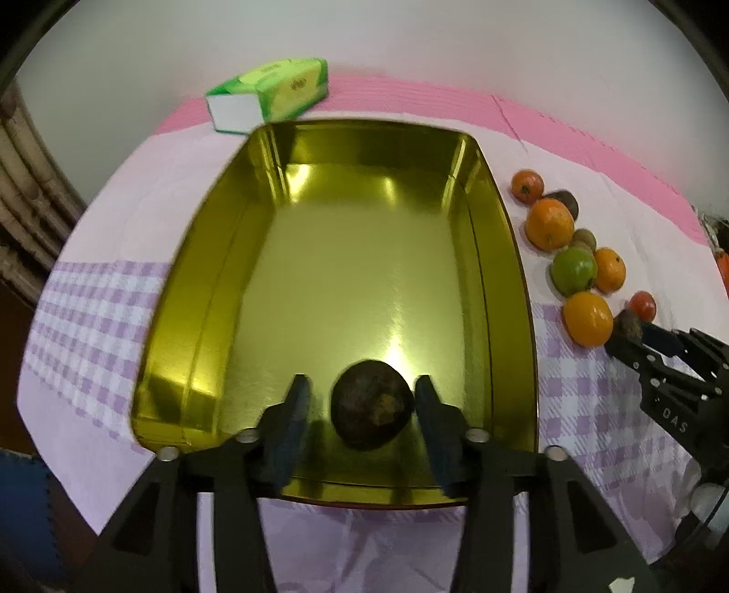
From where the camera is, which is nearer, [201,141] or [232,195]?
[232,195]

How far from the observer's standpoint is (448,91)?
13.02 inches

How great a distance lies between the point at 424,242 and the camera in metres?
0.19

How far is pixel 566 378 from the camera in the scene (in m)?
0.15

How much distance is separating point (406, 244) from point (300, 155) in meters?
0.12

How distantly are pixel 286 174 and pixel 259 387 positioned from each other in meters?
0.18

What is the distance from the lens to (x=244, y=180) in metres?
0.18

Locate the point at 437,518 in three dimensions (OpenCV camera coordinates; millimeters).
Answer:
(39, 108, 114)

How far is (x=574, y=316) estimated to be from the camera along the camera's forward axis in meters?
0.14

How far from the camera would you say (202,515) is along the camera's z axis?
11.0cm

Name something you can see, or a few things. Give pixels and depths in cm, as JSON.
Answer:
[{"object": "gold-lined tin", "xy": [492, 194], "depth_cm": 15.3}, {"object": "dark wrinkled fruit", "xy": [372, 403], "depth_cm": 10.9}]

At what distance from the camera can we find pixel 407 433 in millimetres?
134

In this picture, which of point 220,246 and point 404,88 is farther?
point 404,88

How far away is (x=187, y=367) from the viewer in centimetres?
13.6

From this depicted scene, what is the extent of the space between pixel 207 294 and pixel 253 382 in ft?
0.21

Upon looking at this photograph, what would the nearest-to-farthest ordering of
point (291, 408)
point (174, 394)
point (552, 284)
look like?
point (291, 408) < point (174, 394) < point (552, 284)

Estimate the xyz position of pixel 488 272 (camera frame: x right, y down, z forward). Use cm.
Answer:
(7.9, -2.4, 16.5)

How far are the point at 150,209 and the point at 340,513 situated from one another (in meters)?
0.31
